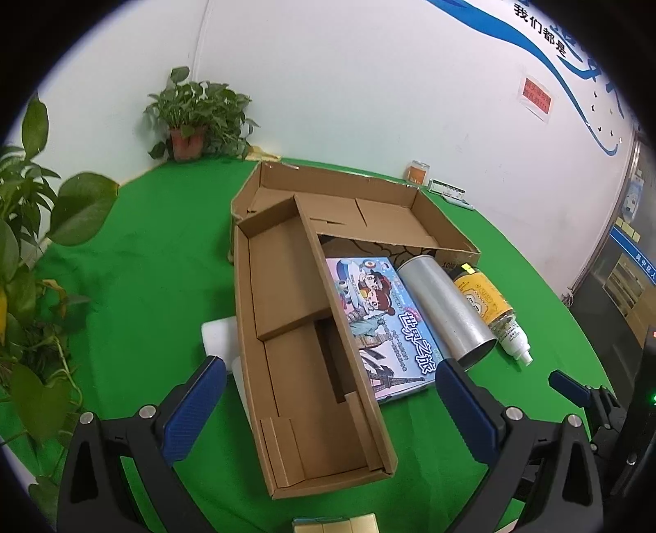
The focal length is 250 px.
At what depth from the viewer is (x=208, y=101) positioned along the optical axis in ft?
1.917

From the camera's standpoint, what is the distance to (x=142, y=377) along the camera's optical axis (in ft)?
0.623

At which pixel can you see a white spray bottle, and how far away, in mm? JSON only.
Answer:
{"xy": [515, 340], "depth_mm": 286}

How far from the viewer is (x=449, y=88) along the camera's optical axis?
71.9 centimetres

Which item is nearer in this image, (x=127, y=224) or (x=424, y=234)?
(x=127, y=224)

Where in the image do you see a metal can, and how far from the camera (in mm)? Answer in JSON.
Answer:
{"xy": [447, 308], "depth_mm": 255}

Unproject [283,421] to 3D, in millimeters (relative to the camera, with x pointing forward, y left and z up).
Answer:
(148, 31, -92)

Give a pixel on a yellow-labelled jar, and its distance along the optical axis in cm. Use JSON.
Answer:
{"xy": [486, 295], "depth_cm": 27.8}

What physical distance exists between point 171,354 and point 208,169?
691 millimetres

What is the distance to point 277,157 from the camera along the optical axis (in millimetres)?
880

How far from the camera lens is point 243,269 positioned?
0.218 m

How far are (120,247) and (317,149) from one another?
32.11 inches

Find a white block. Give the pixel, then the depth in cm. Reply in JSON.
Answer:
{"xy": [217, 336], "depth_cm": 19.8}

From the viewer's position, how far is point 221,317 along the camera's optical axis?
0.902ft

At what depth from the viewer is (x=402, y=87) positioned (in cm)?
74.0

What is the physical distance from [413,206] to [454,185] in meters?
0.570

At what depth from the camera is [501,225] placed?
1136 mm

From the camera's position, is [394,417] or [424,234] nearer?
[394,417]

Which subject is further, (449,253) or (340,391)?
(449,253)

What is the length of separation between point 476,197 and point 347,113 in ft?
2.397

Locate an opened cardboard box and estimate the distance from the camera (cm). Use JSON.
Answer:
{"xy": [353, 205], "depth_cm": 59.2}

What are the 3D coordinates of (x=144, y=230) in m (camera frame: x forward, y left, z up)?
(0.377, 0.350, 0.101)

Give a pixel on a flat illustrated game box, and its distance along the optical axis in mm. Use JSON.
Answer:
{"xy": [386, 328], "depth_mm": 240}
